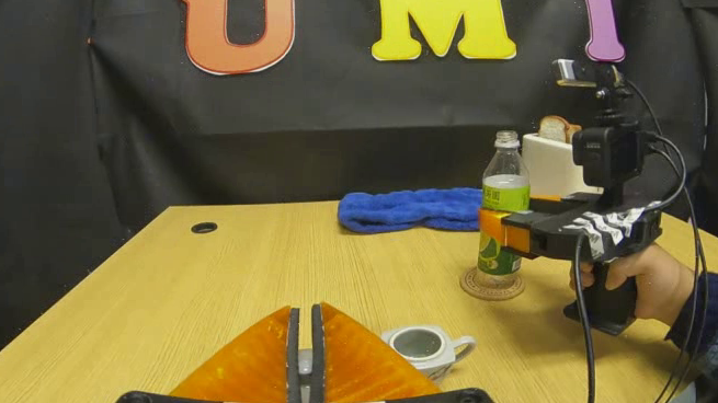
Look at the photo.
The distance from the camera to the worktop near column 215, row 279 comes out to 17.7 inches.
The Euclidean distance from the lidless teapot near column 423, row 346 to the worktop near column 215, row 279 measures 12.5 inches.
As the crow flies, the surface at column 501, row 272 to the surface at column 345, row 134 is 18.2 inches.
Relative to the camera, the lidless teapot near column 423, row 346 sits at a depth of 10.1 inches.
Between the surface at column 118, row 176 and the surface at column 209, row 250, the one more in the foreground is the surface at column 209, row 250.
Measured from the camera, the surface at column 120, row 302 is 14.2 inches away.
